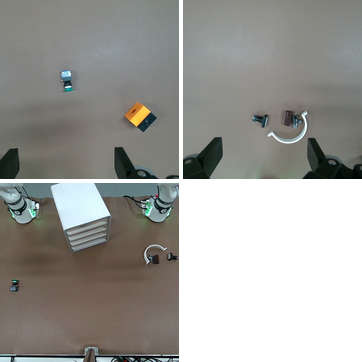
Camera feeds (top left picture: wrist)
[request] The point at (14, 70) from the orange cube at (141, 116), distance in centimetres? Leave out the unit.
[reply] 50.2
[request] The button at (66, 80) from the point at (57, 127), distance in centimetres? Leave out the unit.
[reply] 19.4
[request] The point at (152, 2) from the point at (28, 148), distance in centimetres? Leave out the unit.
[reply] 74.1
[request] The point at (148, 130) from the point at (167, 64), distance in centimetres? Leave out the unit.
[reply] 26.9
[request] What is the depth value of the orange cube at (141, 116) in centimetres? Leave out the unit.
[reply] 58.2
